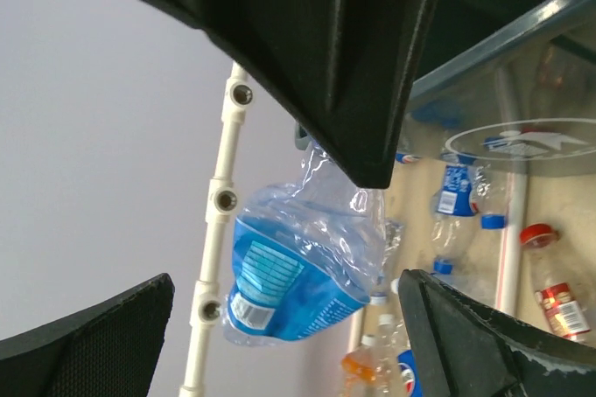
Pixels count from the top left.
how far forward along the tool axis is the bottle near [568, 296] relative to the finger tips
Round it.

12 centimetres

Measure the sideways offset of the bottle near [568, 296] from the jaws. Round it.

right 29 centimetres

